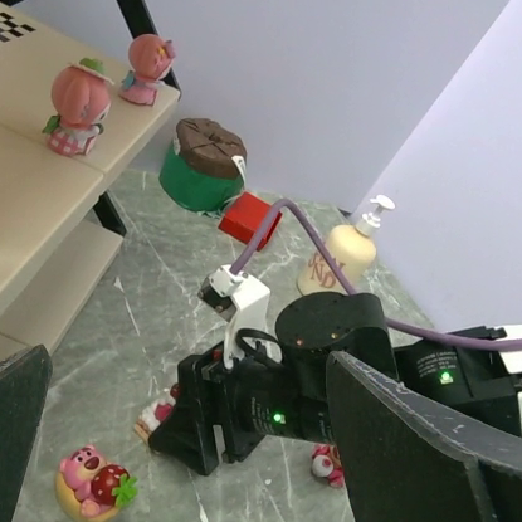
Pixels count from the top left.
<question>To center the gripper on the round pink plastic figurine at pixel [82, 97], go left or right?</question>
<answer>left</answer>
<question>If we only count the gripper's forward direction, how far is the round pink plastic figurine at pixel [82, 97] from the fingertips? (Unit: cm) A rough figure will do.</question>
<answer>22</answer>
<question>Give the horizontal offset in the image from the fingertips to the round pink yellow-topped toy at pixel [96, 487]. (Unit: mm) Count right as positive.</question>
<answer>-79</answer>
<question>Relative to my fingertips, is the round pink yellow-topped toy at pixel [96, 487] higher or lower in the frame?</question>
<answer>Lower</answer>
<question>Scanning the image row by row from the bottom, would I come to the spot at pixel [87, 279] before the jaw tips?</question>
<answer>No</answer>
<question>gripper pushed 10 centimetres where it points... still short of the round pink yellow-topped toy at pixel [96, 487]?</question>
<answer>No</answer>
